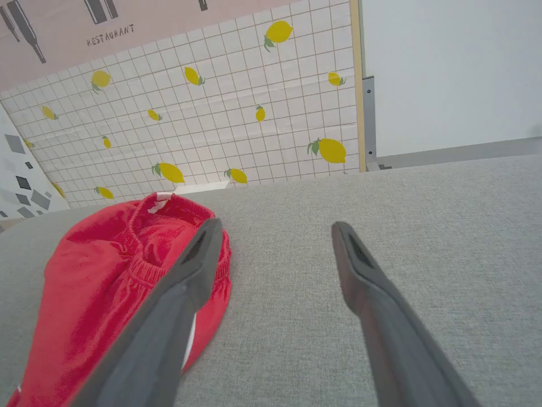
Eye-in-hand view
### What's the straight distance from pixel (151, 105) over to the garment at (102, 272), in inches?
31.2 inches

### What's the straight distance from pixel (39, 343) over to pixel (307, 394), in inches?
7.4 inches

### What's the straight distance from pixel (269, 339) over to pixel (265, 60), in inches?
29.8 inches

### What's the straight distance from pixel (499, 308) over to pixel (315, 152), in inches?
29.0 inches

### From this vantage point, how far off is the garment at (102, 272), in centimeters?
24.3 centimeters

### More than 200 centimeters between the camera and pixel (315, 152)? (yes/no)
no

